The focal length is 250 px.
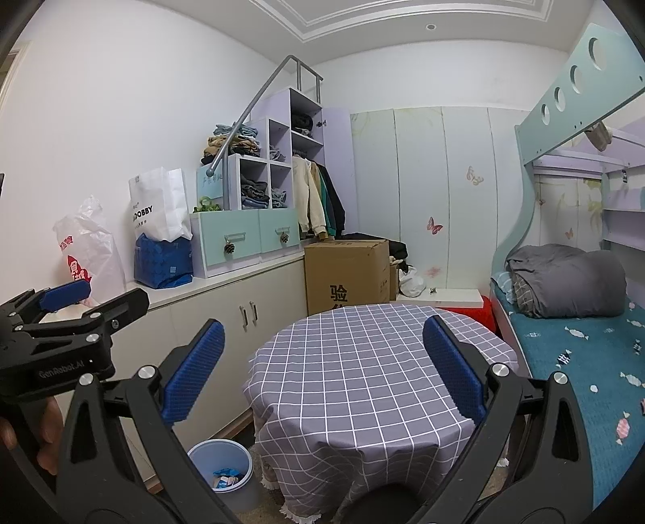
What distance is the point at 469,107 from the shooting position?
1.495 m

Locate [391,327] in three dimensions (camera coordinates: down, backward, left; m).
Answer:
(0.212, -0.626, -0.181)

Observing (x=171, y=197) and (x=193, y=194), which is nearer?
(x=171, y=197)

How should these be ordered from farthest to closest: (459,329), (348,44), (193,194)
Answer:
1. (348,44)
2. (193,194)
3. (459,329)

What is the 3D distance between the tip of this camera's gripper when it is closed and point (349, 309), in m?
0.673

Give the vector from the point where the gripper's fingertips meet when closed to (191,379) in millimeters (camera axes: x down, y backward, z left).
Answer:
(12, 56, 50)

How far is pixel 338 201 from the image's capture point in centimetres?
187.2

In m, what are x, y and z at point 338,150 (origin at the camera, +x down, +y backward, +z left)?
(-0.816, -1.961, -0.119)

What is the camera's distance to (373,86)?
1821 mm

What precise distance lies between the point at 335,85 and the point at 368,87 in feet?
1.073

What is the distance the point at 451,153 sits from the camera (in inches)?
64.55

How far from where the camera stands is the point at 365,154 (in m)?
1.939

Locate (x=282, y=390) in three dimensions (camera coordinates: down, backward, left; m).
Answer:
(0.258, -0.393, 0.074)

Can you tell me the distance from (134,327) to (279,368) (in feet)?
1.766

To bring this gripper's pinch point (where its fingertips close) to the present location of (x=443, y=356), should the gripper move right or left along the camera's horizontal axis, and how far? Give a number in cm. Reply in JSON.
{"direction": "right", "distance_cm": 4.8}

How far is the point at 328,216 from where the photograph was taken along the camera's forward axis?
5.551ft

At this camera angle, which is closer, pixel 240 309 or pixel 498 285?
pixel 240 309

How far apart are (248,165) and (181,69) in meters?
0.846

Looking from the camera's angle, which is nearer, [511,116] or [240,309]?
[240,309]

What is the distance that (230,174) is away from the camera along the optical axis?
1172mm

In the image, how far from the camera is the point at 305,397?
37.2 centimetres

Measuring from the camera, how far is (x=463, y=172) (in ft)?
5.316

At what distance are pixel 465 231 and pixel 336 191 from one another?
42.72 inches

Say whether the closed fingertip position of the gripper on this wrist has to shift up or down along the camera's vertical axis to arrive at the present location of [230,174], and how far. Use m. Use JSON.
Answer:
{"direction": "up", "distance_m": 0.414}

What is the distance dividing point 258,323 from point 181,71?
5.266 ft

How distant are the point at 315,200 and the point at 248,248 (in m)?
0.610

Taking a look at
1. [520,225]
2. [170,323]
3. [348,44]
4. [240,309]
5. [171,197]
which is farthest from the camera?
[348,44]
